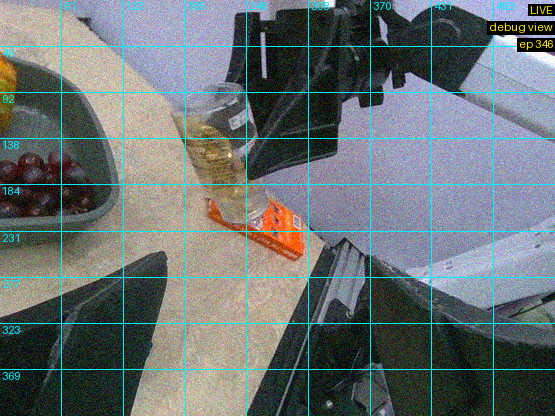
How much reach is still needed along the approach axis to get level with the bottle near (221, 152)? 0.092 m in the pointing direction.
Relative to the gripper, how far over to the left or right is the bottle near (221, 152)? 0.031 m to the left.
